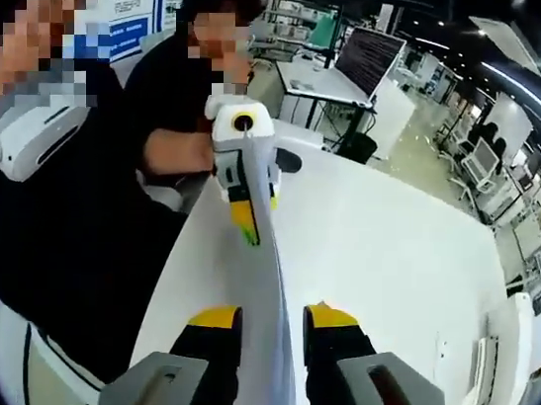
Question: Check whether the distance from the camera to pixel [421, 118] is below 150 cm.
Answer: no

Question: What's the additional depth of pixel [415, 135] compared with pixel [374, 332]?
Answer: 262 cm

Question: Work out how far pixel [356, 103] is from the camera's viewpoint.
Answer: 51 cm

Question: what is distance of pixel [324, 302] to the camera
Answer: 31 cm

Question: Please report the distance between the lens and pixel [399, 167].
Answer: 208 cm

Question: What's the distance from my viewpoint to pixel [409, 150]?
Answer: 245 cm

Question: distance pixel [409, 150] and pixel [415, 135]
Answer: 84 cm

